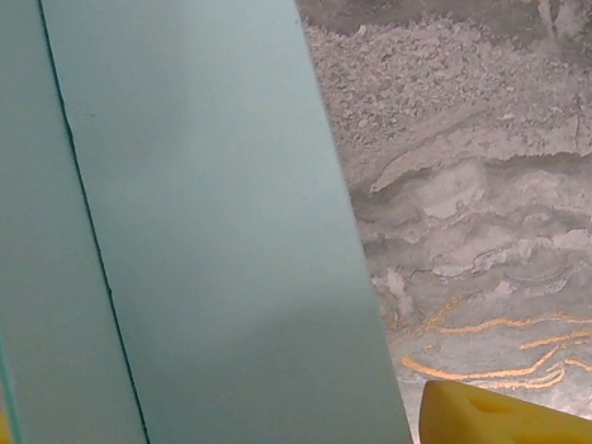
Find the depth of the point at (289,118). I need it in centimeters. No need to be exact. 8 cm
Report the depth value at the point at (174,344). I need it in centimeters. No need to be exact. 7 cm
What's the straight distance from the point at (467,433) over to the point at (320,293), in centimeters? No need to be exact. 3 cm
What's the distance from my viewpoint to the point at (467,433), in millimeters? 75 mm
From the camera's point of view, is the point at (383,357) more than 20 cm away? No
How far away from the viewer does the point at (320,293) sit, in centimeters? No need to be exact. 8 cm
